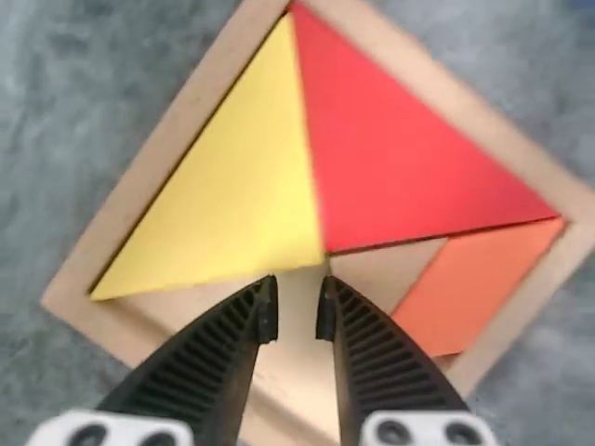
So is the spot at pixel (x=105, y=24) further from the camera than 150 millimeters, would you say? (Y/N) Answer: N
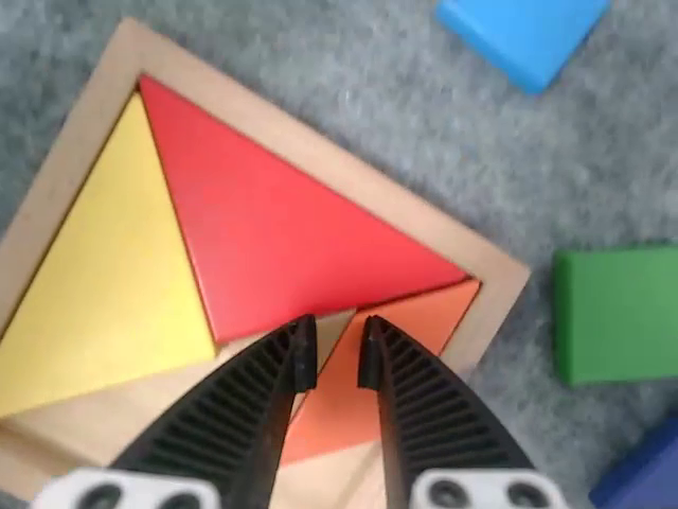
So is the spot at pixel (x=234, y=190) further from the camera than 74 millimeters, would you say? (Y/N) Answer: Y
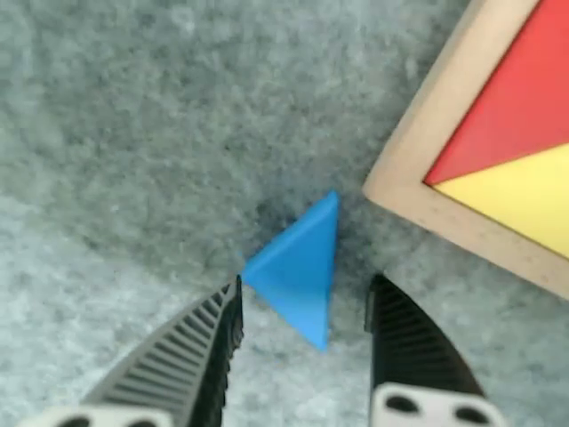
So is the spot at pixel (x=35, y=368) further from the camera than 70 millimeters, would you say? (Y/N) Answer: Y
